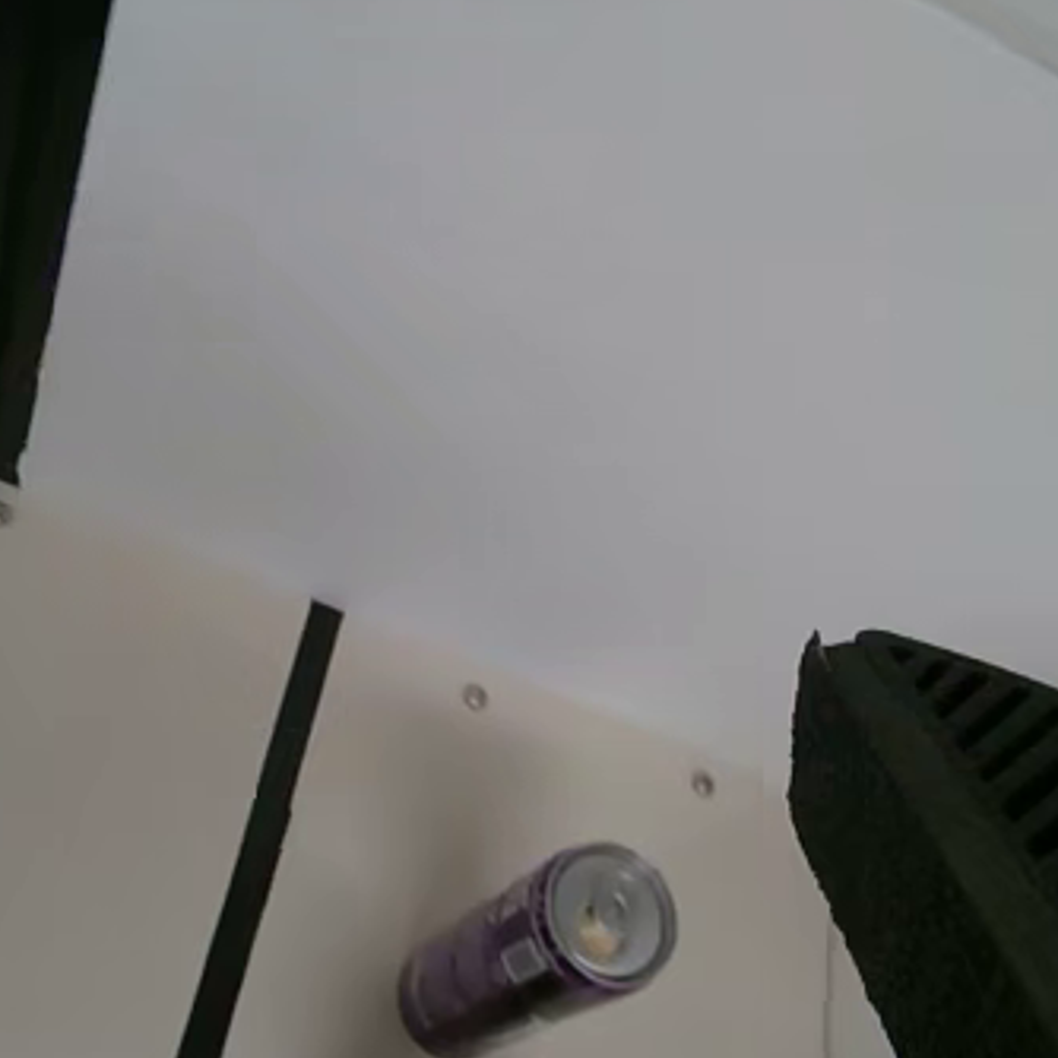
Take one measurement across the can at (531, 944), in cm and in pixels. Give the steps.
Actual size: about 5.2 cm
Endpoints: (510, 888), (560, 1018)
Size in pixels = sqrt((560 - 510)^2 + (1018 - 888)^2) = 139 px
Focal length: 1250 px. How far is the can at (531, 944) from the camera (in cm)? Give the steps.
Depth = focal length * actual size / size in pixels = 1250 * 5.2 / 139 = 46.8 cm
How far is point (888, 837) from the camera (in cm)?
9.3
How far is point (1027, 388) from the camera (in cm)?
45.2
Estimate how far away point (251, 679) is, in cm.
61.1
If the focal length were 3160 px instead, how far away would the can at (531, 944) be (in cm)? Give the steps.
Depth = focal length * actual size / size in pixels = 3160 * 5.2 / 139 = 118.2 cm
